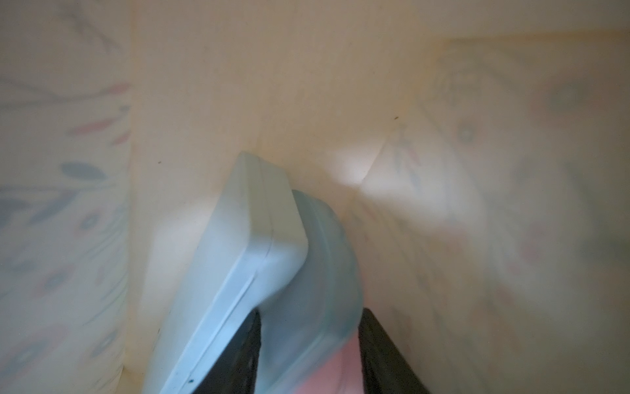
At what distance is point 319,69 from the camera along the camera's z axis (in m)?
0.099

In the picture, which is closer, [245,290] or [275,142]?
[245,290]

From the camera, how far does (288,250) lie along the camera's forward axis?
0.083m

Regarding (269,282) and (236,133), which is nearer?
(269,282)

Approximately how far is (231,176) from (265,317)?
6.7 centimetres

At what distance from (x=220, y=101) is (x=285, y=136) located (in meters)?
0.034

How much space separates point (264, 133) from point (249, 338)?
0.277 feet

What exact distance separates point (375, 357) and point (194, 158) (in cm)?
11.5

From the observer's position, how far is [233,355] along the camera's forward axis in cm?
6.9

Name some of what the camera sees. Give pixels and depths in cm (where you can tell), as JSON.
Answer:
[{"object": "grey-blue pencil case", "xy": [317, 272]}, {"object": "light blue case", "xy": [239, 272], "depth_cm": 8.2}]

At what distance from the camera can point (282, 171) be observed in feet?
0.401

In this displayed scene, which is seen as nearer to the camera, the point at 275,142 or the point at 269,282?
the point at 269,282

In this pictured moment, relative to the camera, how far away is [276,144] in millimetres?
118

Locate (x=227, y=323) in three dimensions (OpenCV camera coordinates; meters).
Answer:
(-0.035, 0.050, 0.093)

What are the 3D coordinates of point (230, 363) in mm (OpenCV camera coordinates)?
(-24, 47, 66)

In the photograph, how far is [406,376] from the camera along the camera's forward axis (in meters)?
0.061

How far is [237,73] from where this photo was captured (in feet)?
0.314

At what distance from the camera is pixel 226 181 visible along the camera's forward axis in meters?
0.125
